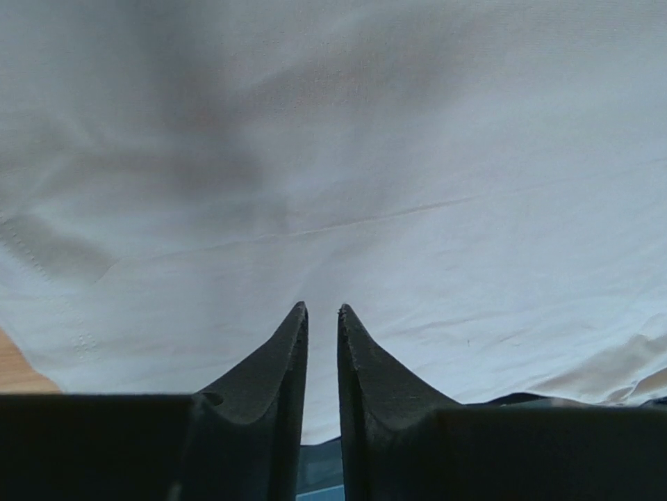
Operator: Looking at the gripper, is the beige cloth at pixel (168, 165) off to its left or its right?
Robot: Left
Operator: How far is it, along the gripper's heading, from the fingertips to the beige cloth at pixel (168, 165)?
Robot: Around 31 mm
